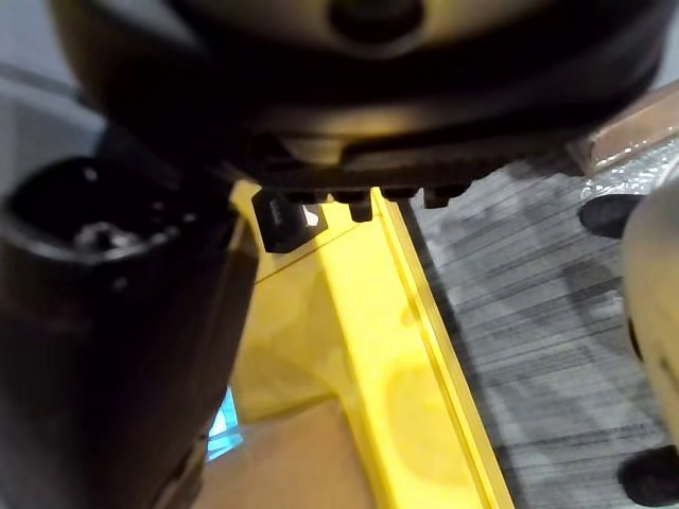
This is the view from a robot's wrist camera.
Query: Checking: how far is point (504, 355) from my camera right now?
Result: Approximately 62.9 centimetres.
Query: Please compute the straight-line distance between point (275, 291) and point (372, 288).
Result: It's about 20.7 centimetres.
Query: Point (186, 473): how much farther than point (135, 32)?
Result: Looks like 2.1 centimetres.
Query: In three-dimensional space, how far apart are point (220, 266) and point (582, 372)?
Result: It's about 69.1 centimetres.
Query: How far off is point (186, 473) from point (135, 32)?
Result: Around 8.1 centimetres, point to point.
